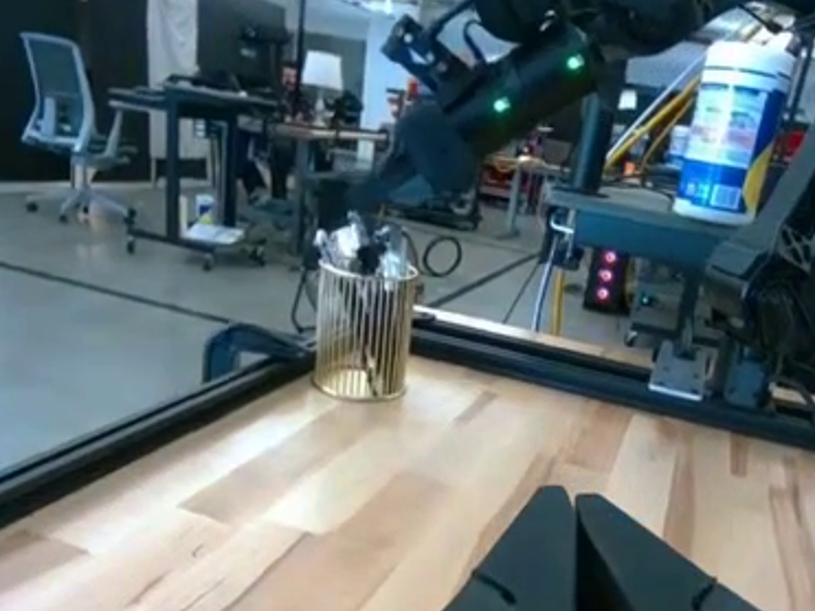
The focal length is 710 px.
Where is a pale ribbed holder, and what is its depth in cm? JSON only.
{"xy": [365, 302], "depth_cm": 55.8}
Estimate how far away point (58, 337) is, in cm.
276.4
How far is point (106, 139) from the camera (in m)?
4.415
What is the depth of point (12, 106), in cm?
443.0
